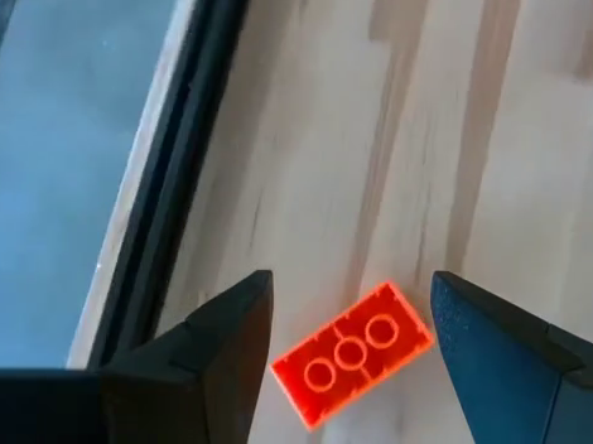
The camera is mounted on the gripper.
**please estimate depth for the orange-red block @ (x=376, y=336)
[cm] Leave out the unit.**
17.0

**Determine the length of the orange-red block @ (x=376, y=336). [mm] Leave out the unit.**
64

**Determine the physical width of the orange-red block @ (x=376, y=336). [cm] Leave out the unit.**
3.0

